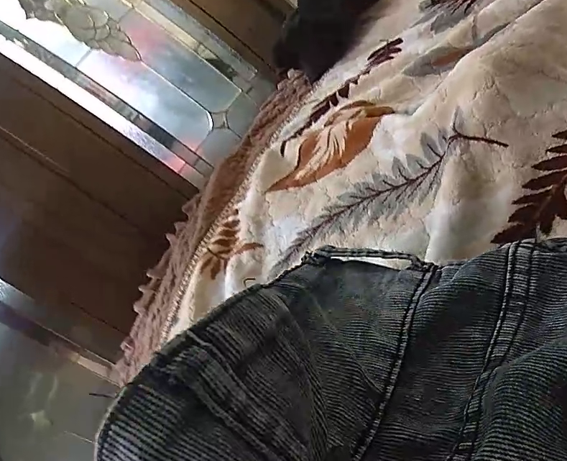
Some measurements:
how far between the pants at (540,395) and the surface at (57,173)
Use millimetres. about 974 millimetres
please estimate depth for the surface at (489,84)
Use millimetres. about 277 millimetres
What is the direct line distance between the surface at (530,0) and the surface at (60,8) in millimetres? about 963 millimetres
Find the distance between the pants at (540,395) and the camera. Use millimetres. about 124 millimetres
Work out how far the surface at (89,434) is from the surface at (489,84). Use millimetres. about 1072 millimetres
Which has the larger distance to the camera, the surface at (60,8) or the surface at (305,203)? the surface at (60,8)
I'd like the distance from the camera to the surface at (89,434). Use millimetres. about 924 millimetres
